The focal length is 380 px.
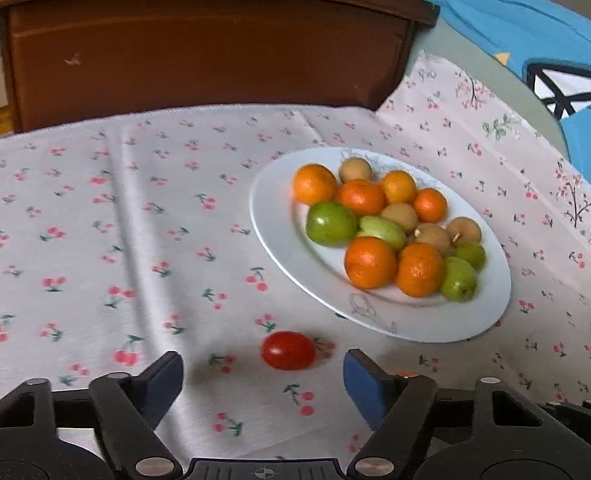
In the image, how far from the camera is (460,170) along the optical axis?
37.3 cm

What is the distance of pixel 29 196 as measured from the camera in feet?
0.75

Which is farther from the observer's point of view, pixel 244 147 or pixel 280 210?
pixel 244 147

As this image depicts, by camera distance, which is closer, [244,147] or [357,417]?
[357,417]

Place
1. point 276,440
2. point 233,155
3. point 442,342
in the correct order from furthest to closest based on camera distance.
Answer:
point 233,155
point 442,342
point 276,440

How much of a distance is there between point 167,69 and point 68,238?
0.20m

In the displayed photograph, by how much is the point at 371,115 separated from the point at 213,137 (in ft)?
0.67

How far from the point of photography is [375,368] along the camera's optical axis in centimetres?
12.2

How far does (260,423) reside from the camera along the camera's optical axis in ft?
0.50

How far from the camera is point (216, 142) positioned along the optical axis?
1.052 ft

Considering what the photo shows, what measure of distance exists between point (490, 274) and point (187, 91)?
0.32 meters

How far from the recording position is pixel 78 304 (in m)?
0.17

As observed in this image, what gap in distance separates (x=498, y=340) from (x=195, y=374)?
0.621 ft

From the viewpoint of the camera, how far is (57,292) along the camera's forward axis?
0.581 ft

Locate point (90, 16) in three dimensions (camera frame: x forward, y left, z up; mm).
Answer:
(250, 174, 202)

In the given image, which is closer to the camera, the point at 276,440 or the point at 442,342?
the point at 276,440

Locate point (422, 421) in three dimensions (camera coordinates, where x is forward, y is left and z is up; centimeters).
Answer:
(7.4, -3.0, -4.0)

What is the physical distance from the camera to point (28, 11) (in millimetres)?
217

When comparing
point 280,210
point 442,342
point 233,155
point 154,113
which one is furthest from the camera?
point 154,113

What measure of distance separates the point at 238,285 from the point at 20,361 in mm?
128

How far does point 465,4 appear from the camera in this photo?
1.087 ft

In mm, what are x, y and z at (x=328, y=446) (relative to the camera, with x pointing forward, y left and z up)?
(148, -16, -91)

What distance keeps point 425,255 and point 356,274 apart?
43mm
